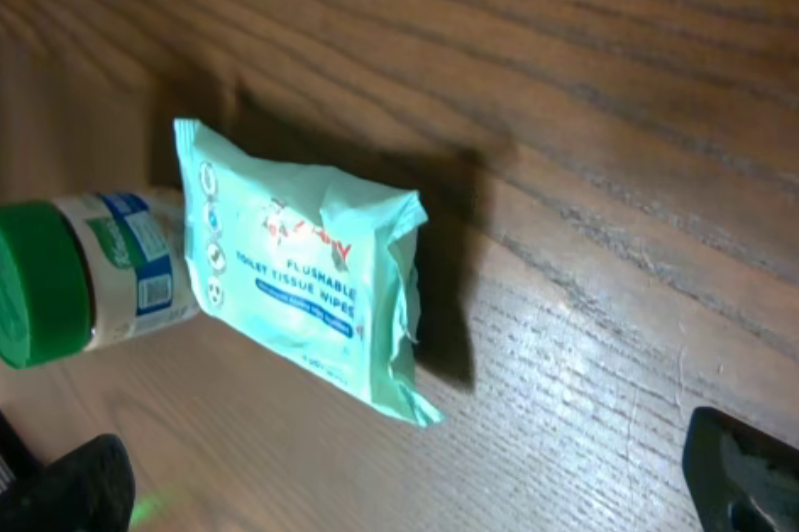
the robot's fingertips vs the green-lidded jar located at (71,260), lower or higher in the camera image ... lower
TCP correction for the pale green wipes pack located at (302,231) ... 2.9 centimetres left and 0.8 centimetres up
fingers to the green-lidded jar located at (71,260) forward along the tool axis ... 11.5 centimetres
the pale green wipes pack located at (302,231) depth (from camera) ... 17.6 centimetres
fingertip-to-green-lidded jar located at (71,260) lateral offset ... 12.2 centimetres left
